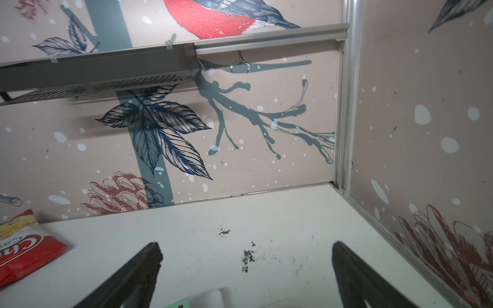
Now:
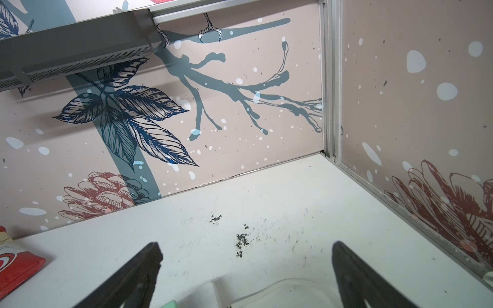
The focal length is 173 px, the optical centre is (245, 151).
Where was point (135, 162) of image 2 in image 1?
[156, 168]
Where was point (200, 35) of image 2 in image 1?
[231, 66]
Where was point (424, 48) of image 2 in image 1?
[430, 105]
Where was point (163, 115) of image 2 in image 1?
[188, 130]
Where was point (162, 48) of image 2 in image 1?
[198, 73]
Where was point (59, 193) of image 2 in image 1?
[85, 187]
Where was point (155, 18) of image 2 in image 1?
[197, 51]
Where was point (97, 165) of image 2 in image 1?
[123, 166]
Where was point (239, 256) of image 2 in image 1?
[245, 271]
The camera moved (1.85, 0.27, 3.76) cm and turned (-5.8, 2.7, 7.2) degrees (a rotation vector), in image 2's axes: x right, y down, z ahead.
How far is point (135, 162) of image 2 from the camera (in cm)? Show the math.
Match in image 1: (156, 168)
Lens distortion: small
Without the rotation = (156, 168) rotated by (5.8, -2.7, -7.2) degrees = (148, 162)
Disparity in x = 148 - 135 = 13 px
Pixels from centre = 148 - 245 = -97 px
Depth = (focal length * move right - pixels from centre * move ahead) / disparity = (173 * 1.85 - (-97) * 3.76) / 13 = (320.05 - (-364.72)) / 13 = 684.77 / 13 = 52.7 cm
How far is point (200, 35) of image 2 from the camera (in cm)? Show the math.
Match in image 1: (231, 66)
Lens distortion: small, but non-square pixels can throw off triangulation
Depth by eye ≈ 42.8 cm
